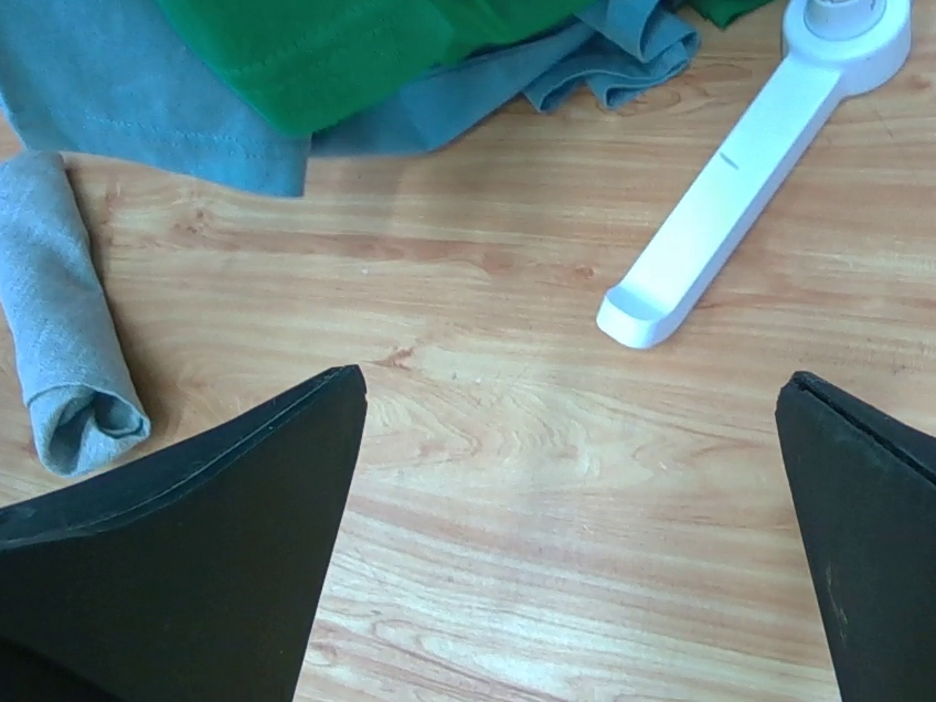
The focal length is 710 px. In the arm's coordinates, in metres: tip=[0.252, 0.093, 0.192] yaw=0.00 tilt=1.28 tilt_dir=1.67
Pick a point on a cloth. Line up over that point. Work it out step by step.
Cloth: at (89, 424)
Spot straight below the gripper: (701, 490)
Error right in the image ≈ -0.344 m
Error up in the image ≈ 0.047 m
Image right, in the arm's axes = (cos(yaw), sin(yaw)) = (cos(0.00), sin(0.00)) = (1.000, 0.000)
Image up, in the arm's axes = (-sin(yaw), cos(yaw)) = (0.000, 1.000)
Move = error right × image right + error up × image up = -0.344 × (1.000, 0.000) + 0.047 × (0.000, 1.000) = (-0.344, 0.047) m
Goal = tip + move = (0.252, 0.093) + (-0.344, 0.047) = (-0.092, 0.140) m
Distance to move = √((-0.344)² + 0.047²) = 0.347 m
Already lined up (within 0.02 m)? 0.347 ≥ 0.02, so no
